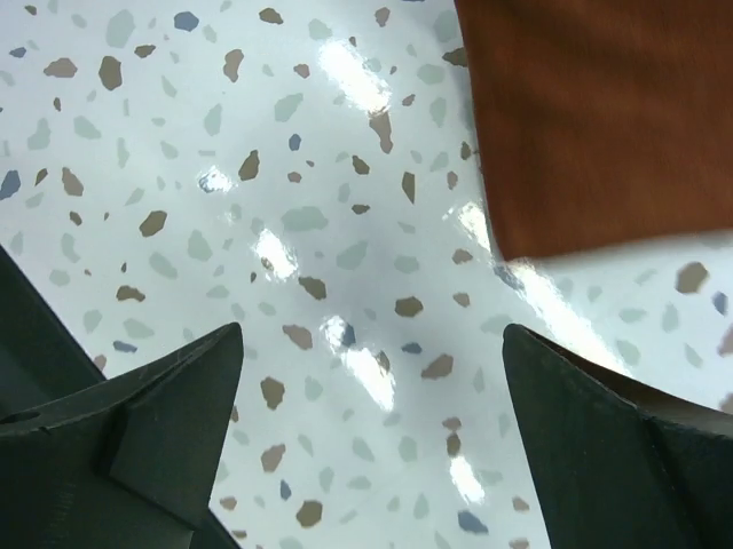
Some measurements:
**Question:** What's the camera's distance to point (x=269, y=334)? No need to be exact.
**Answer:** 27 cm.

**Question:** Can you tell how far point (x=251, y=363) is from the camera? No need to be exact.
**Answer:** 27 cm.

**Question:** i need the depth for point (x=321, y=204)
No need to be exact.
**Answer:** 27 cm.

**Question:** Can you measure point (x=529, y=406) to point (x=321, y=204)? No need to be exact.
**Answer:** 18 cm.

